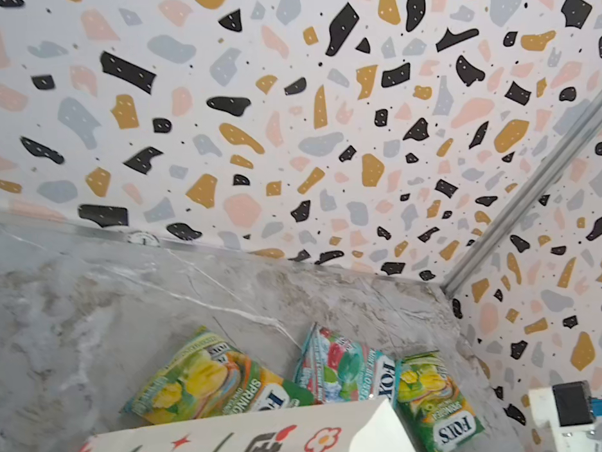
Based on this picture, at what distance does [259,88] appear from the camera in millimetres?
580

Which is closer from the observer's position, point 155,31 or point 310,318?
point 155,31

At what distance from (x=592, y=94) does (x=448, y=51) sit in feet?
1.016

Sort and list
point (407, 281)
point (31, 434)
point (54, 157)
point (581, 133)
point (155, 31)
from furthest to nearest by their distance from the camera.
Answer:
point (407, 281) → point (581, 133) → point (54, 157) → point (155, 31) → point (31, 434)

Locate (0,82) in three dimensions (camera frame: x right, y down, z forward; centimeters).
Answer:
(-29.2, -13.0, 52.6)

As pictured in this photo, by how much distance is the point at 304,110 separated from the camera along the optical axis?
2.004 ft

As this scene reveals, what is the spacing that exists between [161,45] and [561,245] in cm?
68.9

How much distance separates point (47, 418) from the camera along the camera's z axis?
0.438 m

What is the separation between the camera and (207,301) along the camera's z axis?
61.5cm

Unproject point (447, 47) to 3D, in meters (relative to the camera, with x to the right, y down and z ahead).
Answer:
(0.203, -0.226, 0.589)

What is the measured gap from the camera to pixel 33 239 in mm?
580

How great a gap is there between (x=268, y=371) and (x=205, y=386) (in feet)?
0.251

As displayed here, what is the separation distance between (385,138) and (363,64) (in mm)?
116

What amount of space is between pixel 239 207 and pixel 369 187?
20.8 centimetres

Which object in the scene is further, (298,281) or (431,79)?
(298,281)

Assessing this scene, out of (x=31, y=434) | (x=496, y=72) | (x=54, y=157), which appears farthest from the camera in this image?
(x=496, y=72)

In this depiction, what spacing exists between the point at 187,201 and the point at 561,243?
644mm

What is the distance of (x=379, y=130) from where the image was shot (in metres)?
0.652

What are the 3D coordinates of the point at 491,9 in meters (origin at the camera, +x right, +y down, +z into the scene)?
(0.257, -0.267, 0.567)

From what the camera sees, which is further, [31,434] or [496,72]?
[496,72]

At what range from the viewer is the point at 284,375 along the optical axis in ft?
1.884

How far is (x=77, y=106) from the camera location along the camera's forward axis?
55.6 centimetres

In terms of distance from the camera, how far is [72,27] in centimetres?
50.5
